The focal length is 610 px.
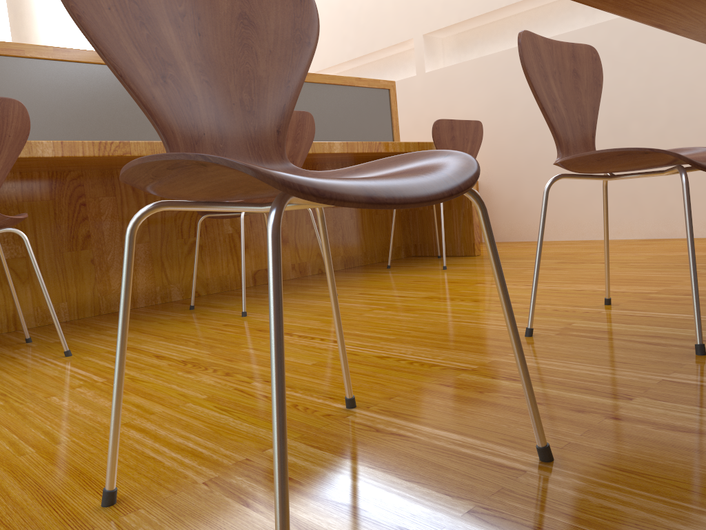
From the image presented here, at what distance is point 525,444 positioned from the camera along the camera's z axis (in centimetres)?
81

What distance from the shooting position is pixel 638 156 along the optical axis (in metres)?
1.21

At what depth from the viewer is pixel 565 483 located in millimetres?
698

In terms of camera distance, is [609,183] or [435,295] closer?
[435,295]

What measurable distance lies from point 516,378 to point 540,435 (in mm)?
353

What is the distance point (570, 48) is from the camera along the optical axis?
59.8 inches

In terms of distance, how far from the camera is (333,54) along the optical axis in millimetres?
4967

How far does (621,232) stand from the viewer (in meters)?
3.46

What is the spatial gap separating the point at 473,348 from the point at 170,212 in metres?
1.65

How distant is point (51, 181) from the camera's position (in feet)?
7.36

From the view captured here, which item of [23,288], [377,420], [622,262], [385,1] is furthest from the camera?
[385,1]

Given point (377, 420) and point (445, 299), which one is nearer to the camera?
point (377, 420)

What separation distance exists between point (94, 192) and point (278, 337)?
6.87 feet

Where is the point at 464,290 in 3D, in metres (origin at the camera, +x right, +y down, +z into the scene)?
(0.39, 0.09, 2.15)

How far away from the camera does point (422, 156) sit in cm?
81

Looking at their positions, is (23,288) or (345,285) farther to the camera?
(345,285)

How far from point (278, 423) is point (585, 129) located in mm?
1276

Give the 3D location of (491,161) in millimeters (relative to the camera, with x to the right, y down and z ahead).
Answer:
(912, -681, 4014)

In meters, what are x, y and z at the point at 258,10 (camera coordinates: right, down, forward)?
(-0.14, -0.37, 0.88)

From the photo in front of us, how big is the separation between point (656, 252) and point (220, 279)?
1.95 m

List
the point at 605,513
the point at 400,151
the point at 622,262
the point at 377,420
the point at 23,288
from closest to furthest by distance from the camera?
1. the point at 605,513
2. the point at 377,420
3. the point at 23,288
4. the point at 622,262
5. the point at 400,151

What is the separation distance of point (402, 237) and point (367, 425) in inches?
105

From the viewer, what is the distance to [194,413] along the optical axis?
3.52 ft
